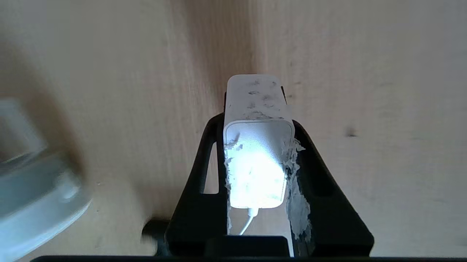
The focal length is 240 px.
true width of the white cube adapter near (258,124) - 29 mm
the white cube adapter near (258,124) end-to-end length - 69 mm
distance camera to the white cube adapter near (258,124) - 98 mm
